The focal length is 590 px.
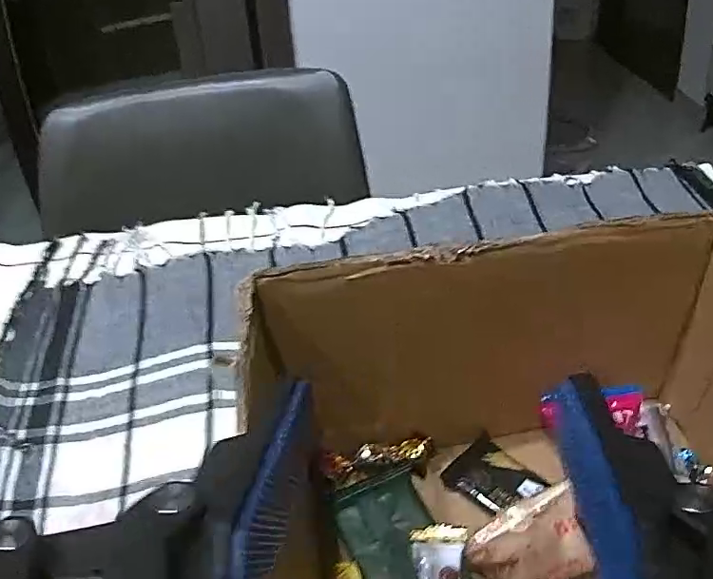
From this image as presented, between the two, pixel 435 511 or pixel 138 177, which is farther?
pixel 138 177

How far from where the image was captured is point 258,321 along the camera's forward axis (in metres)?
0.235

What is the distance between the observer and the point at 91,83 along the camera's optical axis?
9.878ft

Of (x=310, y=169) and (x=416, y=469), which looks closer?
(x=416, y=469)

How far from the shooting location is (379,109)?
1.300m

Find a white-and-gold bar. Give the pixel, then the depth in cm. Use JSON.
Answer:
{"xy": [439, 568], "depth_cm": 25.8}

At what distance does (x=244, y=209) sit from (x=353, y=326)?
36.6 cm

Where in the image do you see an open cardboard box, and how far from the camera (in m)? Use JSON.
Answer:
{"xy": [490, 316], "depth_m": 0.263}

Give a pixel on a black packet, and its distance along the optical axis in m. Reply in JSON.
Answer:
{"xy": [494, 477], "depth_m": 0.300}

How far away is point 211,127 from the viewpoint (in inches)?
22.78

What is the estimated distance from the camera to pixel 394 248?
49.6 cm

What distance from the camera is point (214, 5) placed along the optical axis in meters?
1.265

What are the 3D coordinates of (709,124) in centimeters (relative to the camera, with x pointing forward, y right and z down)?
(213.1, 152.4, -70.5)

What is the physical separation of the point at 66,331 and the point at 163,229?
14.8 cm

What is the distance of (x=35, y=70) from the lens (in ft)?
9.327

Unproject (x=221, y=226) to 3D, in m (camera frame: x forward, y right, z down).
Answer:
(0.547, -0.129, -0.058)

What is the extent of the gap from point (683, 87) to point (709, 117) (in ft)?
0.854

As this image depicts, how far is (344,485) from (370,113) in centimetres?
112.3

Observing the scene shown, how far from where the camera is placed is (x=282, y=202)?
0.592 m

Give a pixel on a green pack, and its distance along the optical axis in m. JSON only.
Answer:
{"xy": [380, 534], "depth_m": 0.277}

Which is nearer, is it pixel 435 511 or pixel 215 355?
pixel 435 511
